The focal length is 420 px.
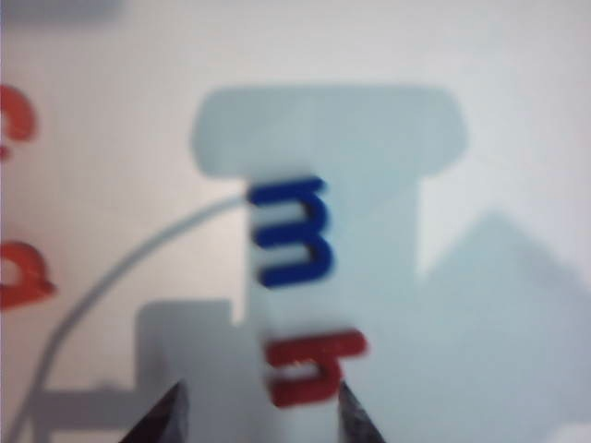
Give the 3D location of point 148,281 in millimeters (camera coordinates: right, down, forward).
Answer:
(-49, 20, 136)

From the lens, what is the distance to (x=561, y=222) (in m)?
0.138

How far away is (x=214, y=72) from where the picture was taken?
0.132 m

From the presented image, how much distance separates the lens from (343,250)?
0.137 m

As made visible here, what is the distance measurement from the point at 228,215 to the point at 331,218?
0.033 metres

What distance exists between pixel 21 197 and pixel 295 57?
0.097 metres

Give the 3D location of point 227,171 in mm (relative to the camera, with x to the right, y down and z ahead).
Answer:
(-23, -16, 134)

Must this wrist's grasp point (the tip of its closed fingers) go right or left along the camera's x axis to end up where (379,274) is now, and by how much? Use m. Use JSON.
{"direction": "right", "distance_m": 0.035}

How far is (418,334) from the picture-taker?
0.140 m

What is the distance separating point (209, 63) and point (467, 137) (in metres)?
0.085

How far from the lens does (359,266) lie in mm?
137

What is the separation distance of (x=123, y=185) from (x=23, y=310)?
52mm

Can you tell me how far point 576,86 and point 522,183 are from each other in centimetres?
3.5

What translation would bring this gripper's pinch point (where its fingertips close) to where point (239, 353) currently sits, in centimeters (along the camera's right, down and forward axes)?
(-1.1, 0.7, 4.3)

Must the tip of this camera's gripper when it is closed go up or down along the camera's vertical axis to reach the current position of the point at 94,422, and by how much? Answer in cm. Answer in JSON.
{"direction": "down", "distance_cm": 2.9}

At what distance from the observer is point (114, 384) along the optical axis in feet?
0.453

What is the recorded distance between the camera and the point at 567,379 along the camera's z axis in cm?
14.3

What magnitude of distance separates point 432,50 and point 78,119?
113 millimetres

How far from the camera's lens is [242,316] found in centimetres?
13.8

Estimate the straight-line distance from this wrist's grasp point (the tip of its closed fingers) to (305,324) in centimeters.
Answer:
4.4

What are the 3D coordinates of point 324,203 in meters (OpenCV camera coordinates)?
(0.008, -0.005, 0.135)

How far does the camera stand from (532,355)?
5.58 inches
